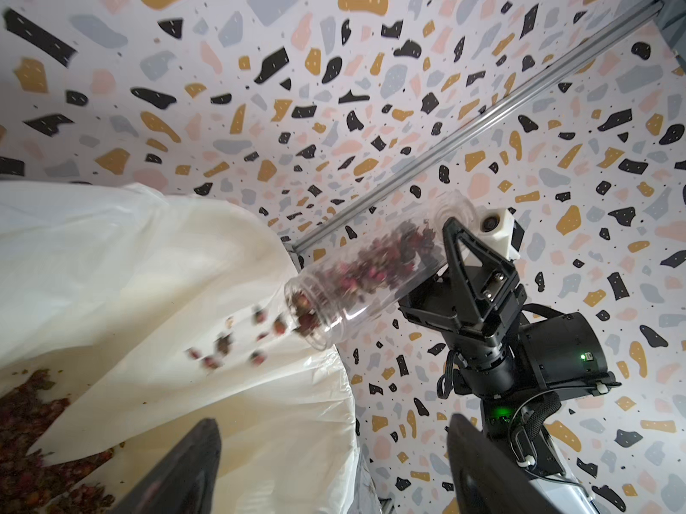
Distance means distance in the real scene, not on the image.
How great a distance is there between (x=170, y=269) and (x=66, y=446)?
0.678ft

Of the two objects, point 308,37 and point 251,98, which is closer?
point 308,37

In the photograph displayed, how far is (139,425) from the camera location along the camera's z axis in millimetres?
284

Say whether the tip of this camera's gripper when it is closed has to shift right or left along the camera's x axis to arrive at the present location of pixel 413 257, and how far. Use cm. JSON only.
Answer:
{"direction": "right", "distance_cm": 5.4}

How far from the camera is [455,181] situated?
751mm

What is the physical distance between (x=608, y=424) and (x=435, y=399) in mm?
335

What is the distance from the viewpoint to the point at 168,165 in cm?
47.9

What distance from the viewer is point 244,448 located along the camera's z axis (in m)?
0.283

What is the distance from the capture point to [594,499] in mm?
590

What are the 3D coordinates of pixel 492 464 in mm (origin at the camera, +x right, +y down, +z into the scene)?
(37, 48, 70)

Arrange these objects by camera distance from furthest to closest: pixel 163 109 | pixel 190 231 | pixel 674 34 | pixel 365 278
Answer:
pixel 674 34 → pixel 163 109 → pixel 190 231 → pixel 365 278

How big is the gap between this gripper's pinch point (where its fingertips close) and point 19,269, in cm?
15.6

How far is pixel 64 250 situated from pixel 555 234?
31.41 inches

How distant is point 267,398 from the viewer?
11.30 inches

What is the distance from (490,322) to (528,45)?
1.927ft

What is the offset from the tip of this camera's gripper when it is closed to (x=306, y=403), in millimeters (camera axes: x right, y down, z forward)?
(-34, 84, 190)

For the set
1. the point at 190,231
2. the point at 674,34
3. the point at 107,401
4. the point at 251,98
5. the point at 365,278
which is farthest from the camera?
the point at 674,34

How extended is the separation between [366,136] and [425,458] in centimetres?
74.8

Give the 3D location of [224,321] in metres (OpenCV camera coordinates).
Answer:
(-0.119, 0.061, 0.282)

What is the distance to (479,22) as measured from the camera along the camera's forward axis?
487mm

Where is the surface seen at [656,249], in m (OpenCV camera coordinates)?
(0.610, -0.014, 0.582)

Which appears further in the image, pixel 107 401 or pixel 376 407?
pixel 376 407

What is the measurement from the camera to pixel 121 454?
0.328 metres

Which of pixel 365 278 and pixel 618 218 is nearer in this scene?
pixel 365 278

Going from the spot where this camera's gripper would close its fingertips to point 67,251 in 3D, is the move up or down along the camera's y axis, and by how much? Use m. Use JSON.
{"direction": "up", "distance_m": 0.056}

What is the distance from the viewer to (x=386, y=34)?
439mm

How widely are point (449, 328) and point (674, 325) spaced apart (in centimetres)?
62.4
